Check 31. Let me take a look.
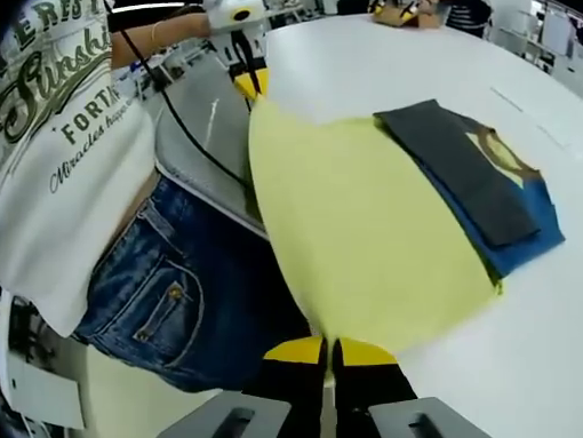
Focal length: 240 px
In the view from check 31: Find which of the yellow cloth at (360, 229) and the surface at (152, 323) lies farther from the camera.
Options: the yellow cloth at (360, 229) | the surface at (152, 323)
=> the yellow cloth at (360, 229)
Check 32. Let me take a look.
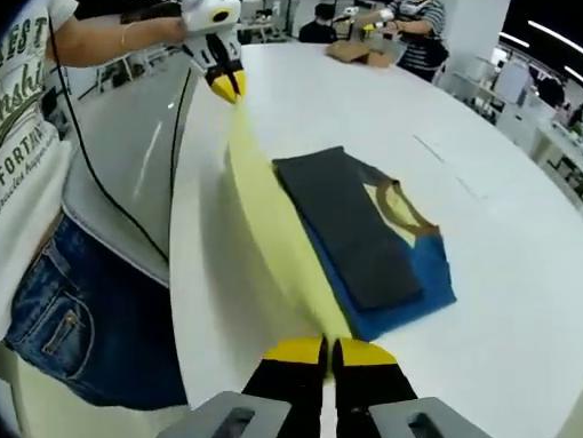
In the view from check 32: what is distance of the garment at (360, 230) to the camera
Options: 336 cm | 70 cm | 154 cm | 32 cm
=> 32 cm
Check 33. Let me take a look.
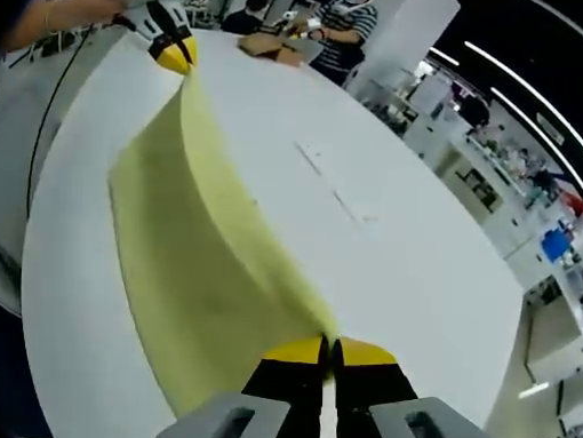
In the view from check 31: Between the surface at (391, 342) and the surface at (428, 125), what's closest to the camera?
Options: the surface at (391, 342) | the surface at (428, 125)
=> the surface at (391, 342)
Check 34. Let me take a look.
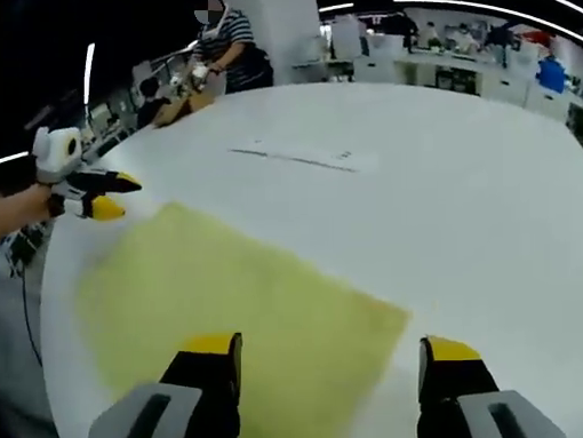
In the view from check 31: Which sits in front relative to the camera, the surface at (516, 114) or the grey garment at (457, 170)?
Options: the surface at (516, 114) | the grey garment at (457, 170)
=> the grey garment at (457, 170)
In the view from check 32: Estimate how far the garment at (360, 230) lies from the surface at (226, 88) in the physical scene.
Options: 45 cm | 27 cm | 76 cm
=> 27 cm
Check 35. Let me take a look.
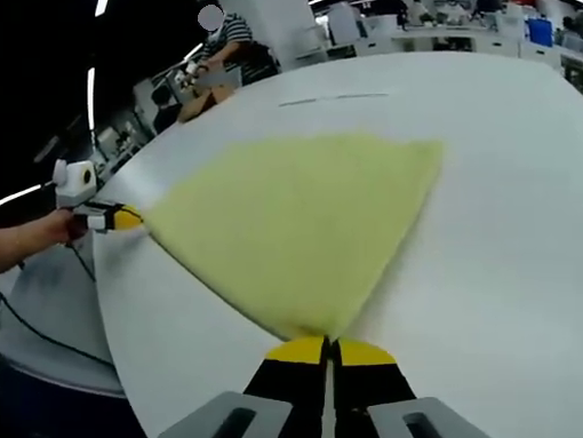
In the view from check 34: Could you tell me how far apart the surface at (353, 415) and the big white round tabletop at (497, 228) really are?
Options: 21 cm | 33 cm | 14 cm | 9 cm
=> 21 cm
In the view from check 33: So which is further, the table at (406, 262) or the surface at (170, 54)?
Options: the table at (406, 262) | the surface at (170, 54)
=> the table at (406, 262)
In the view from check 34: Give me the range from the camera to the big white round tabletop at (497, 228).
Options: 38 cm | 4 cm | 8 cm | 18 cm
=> 18 cm
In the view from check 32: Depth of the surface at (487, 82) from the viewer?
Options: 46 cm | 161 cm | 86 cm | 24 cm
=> 161 cm
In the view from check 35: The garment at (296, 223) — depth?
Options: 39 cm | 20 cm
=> 20 cm
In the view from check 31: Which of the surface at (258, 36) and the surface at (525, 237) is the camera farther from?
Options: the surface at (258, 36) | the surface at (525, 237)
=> the surface at (258, 36)
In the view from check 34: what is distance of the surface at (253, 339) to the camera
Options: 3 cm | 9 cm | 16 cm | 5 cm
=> 16 cm
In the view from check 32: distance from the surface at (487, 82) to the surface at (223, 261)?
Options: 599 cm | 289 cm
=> 289 cm
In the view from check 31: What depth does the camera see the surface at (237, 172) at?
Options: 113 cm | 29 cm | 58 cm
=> 29 cm
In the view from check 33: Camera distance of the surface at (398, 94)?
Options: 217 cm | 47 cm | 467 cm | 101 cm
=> 217 cm
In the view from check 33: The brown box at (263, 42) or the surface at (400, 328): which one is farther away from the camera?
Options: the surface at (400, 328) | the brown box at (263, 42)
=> the brown box at (263, 42)
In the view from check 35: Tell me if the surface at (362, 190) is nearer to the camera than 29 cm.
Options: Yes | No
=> Yes
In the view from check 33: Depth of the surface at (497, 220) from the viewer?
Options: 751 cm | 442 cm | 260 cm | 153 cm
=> 153 cm
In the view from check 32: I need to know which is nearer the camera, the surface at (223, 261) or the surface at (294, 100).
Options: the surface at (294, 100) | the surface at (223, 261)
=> the surface at (223, 261)
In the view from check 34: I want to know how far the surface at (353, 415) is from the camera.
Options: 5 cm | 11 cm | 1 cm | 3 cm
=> 11 cm
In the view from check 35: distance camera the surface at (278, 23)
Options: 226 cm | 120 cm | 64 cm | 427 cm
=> 226 cm
